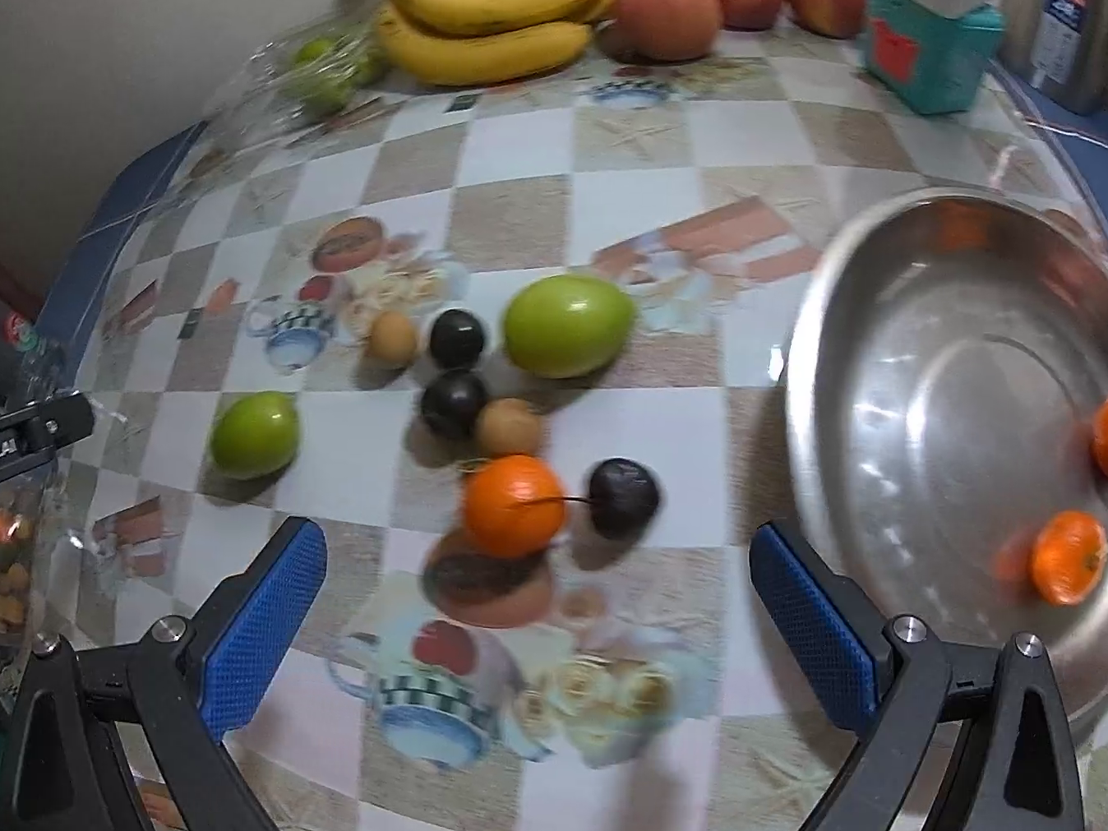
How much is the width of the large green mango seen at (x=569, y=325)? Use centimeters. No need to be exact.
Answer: I'd put it at 5 cm.
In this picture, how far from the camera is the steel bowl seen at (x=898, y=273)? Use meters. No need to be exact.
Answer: I'd estimate 0.17 m.
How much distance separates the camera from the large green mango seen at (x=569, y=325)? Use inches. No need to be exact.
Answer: I'd estimate 7 in.
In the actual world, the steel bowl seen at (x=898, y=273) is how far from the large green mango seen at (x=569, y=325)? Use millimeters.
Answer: About 149 mm, straight-line.
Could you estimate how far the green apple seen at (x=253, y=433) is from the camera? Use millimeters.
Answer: Around 197 mm.
